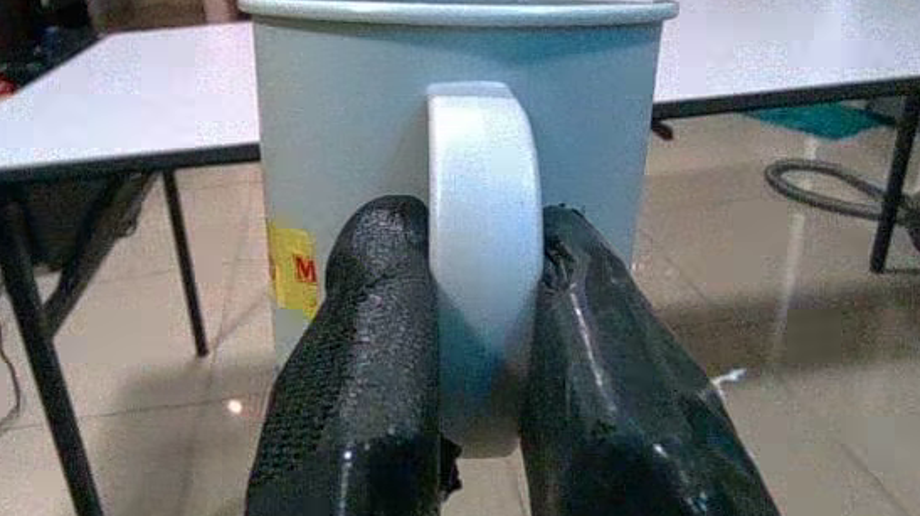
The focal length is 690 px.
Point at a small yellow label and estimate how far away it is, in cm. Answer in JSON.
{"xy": [293, 268], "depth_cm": 12.6}
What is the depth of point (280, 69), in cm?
11.4
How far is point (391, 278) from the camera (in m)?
0.07
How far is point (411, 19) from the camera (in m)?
0.10
